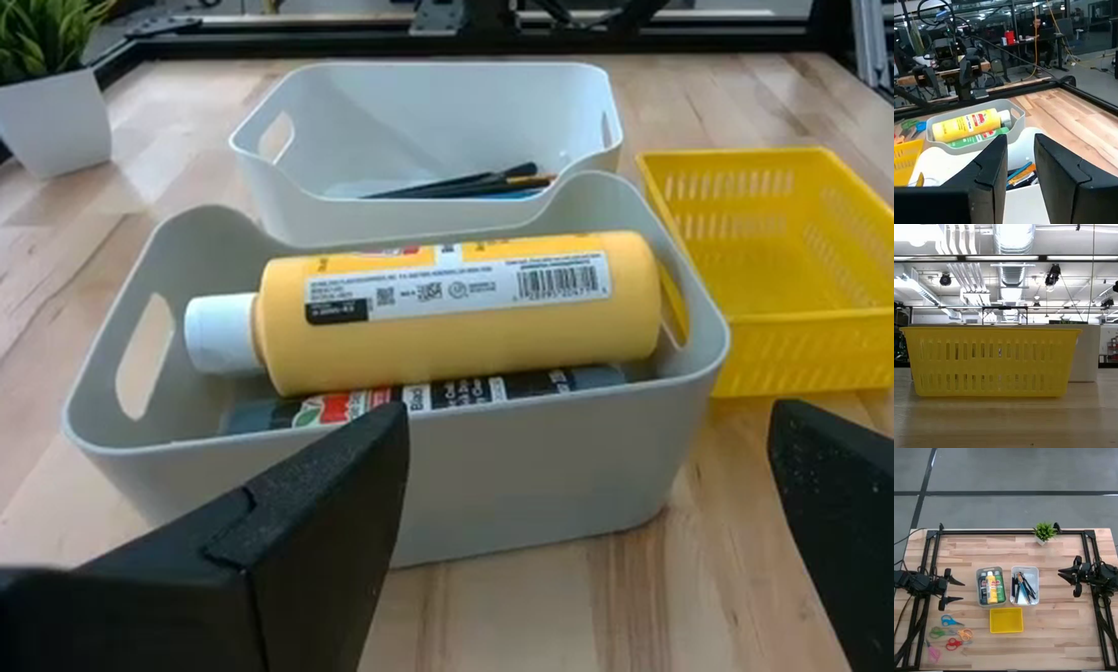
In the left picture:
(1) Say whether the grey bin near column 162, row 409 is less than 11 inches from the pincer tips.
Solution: yes
